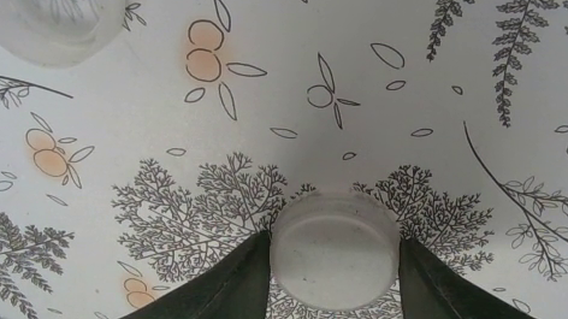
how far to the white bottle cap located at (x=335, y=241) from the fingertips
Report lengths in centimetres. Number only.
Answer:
1.1
